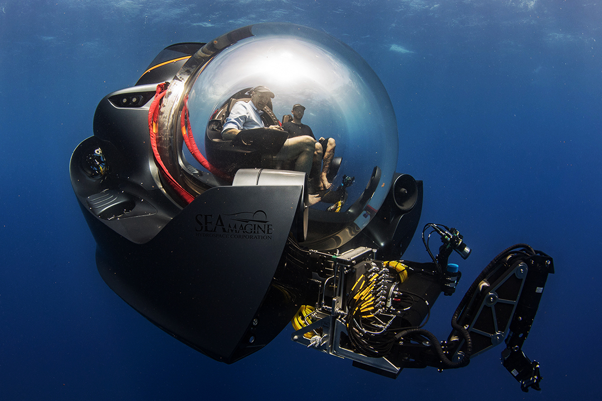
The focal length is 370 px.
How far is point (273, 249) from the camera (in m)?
2.565
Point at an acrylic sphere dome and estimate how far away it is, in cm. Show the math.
Pixel: (325, 113)
Endpoints: (246, 38), (385, 195)
Size in the image = √((385 - 246)² + (195 - 38)²) = 210 px
Actual size ≈ 167.9 cm
Depth = focal length × actual size / size in the image = 370 × 167.9 / 210 = 295.8 cm
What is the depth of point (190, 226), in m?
2.679
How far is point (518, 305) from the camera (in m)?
3.366
